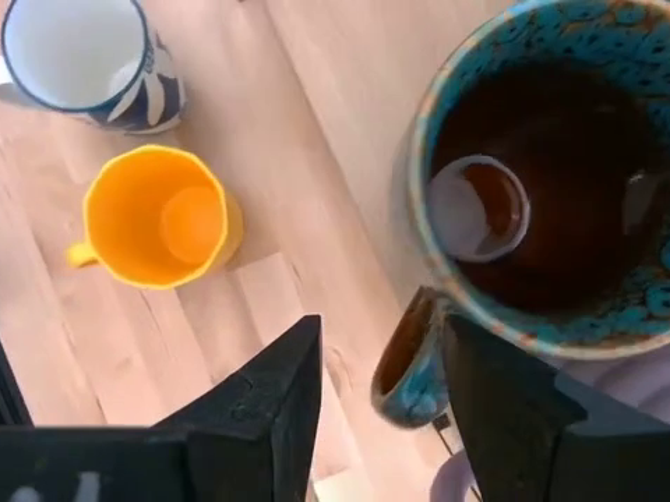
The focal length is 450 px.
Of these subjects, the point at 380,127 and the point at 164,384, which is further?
the point at 164,384

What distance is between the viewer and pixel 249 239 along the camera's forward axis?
37.9 cm

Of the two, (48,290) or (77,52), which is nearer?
(77,52)

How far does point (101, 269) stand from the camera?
37.8 centimetres

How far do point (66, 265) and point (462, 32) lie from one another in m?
0.347

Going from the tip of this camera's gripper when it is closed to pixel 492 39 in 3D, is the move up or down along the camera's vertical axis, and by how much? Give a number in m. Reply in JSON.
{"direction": "up", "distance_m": 0.083}

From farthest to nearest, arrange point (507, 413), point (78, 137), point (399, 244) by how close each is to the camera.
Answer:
1. point (78, 137)
2. point (399, 244)
3. point (507, 413)

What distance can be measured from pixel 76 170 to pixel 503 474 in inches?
15.93

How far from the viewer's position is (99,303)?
377 millimetres

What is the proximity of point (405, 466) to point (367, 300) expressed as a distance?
0.143m

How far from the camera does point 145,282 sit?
285 millimetres

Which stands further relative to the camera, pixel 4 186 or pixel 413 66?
pixel 4 186

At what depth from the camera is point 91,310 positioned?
377 mm

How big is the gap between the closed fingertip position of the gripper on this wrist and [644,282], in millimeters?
102

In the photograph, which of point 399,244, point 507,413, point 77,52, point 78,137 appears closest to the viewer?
point 507,413

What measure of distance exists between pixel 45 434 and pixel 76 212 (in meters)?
0.398

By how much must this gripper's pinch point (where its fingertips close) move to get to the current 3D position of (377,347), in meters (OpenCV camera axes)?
(0.023, 0.062, 0.268)

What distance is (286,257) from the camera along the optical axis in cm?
37.8

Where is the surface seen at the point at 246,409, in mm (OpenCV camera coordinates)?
(-12, 22, 62)

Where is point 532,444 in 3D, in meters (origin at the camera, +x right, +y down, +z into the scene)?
(0.029, 0.028, 0.065)

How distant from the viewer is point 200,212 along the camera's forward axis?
1.223ft

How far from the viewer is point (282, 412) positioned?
62 millimetres

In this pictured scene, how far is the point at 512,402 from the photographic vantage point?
2.77 inches

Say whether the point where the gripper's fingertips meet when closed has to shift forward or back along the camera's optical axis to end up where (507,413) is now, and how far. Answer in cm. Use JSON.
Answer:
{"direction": "back", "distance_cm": 3.6}

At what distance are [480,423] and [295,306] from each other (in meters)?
0.301

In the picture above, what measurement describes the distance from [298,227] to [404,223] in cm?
15.9

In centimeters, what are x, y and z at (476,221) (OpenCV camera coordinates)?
(7.3, -1.5, 23.1)
